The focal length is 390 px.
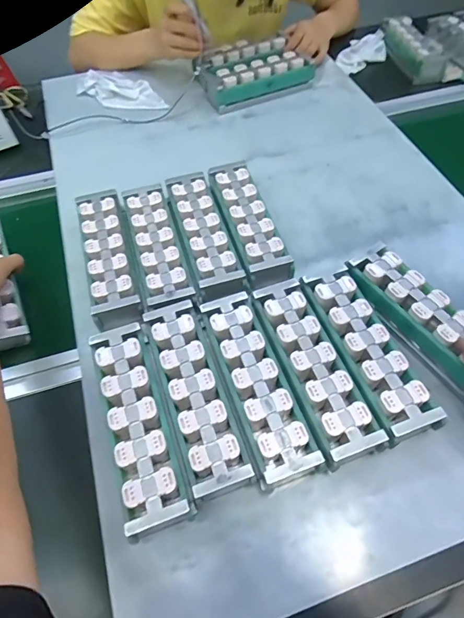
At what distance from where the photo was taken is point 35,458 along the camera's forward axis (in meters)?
0.455

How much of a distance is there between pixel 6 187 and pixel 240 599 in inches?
25.88

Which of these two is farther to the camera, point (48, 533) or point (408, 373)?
point (48, 533)

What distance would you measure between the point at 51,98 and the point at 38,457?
2.104 ft

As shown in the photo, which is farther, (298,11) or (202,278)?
(298,11)

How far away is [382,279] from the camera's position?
43.5 centimetres

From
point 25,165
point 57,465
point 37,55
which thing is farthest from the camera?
point 37,55

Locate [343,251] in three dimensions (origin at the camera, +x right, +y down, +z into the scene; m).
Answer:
(0.146, -0.075, 0.504)

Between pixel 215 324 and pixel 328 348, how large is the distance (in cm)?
11.7

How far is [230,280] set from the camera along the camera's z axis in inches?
17.09

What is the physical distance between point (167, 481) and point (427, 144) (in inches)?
49.03

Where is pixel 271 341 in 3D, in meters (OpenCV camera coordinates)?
(0.041, 0.034, 0.404)

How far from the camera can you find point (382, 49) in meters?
0.835

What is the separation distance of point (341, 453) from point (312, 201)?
358 millimetres

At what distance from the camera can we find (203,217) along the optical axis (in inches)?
19.15

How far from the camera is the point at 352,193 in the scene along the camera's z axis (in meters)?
0.570

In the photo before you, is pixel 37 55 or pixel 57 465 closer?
pixel 57 465

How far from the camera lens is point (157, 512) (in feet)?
1.027

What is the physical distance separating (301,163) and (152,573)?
0.572m

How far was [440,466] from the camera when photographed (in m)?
0.372

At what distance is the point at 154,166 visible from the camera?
2.059 ft

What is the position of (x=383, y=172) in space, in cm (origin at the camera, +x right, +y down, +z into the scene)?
(23.3, -21.1, 59.6)

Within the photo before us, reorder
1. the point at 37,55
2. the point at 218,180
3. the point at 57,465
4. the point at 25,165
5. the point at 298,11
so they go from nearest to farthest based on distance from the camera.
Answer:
the point at 57,465 < the point at 218,180 < the point at 25,165 < the point at 298,11 < the point at 37,55
